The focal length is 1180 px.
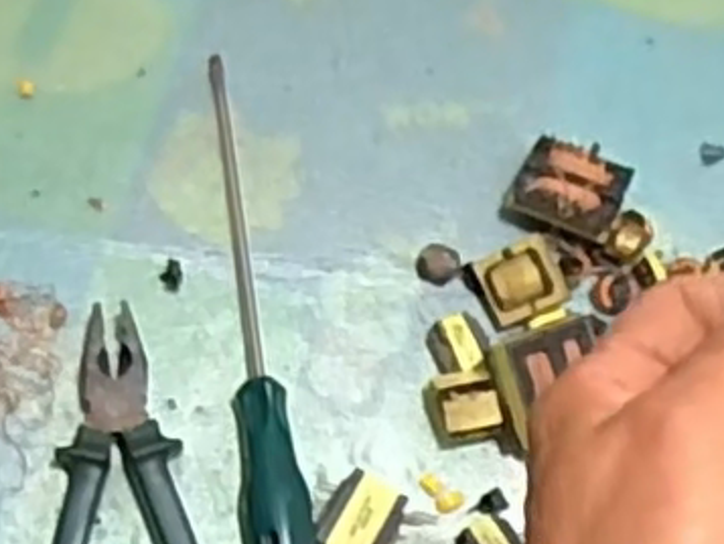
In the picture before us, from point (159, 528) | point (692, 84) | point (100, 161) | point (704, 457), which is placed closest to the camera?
point (704, 457)

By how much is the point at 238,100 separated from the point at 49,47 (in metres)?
0.111

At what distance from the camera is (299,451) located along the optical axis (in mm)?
560

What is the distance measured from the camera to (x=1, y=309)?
0.559 m

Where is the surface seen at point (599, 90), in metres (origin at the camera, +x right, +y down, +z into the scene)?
(0.127, -0.099, 0.674)

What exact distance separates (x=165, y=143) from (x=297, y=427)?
0.559 ft

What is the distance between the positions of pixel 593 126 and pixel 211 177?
20.6cm

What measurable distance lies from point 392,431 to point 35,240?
0.201 metres

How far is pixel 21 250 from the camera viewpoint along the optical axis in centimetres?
58.1

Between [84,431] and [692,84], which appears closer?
[84,431]

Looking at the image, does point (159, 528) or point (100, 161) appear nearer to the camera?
point (159, 528)

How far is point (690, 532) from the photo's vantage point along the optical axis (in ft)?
0.828

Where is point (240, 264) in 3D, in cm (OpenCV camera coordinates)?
(-6.2, -0.4, 59.7)

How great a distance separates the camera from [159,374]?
1.859 feet

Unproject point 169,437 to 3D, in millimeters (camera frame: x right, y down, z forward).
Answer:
(-89, 77, 545)

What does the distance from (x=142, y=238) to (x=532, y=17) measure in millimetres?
262

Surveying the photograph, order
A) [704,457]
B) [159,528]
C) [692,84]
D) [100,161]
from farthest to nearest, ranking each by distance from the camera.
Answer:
1. [692,84]
2. [100,161]
3. [159,528]
4. [704,457]

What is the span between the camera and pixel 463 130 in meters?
0.650

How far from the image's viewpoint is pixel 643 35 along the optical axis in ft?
2.282

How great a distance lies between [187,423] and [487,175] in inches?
8.18

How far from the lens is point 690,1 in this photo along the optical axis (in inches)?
28.04

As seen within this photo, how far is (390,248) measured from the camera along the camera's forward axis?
0.616 m

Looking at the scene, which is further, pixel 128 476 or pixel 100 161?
pixel 100 161
